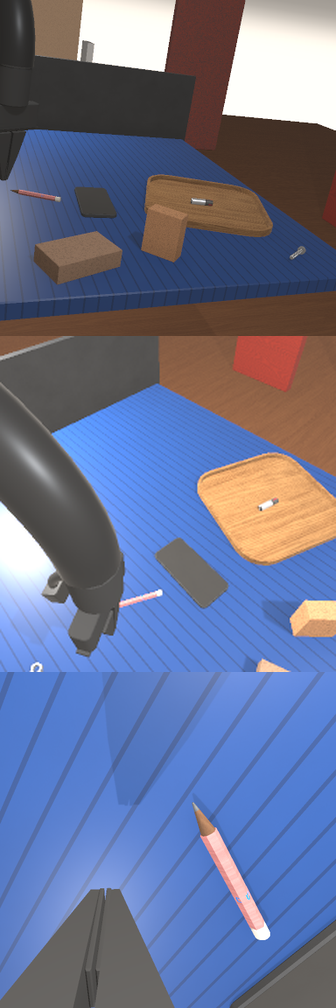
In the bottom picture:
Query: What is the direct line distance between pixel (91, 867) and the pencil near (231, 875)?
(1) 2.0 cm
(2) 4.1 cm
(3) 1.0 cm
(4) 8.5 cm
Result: (4) 8.5 cm
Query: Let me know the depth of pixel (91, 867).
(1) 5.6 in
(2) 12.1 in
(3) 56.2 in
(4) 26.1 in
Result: (1) 5.6 in
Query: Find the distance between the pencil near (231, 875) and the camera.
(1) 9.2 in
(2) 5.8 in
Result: (2) 5.8 in
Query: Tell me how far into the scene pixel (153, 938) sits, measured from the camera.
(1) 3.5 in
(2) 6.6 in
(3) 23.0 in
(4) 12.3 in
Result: (2) 6.6 in
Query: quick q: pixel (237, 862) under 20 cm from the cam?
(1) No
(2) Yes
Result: (2) Yes
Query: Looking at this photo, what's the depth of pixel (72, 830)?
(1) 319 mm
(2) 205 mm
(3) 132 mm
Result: (3) 132 mm
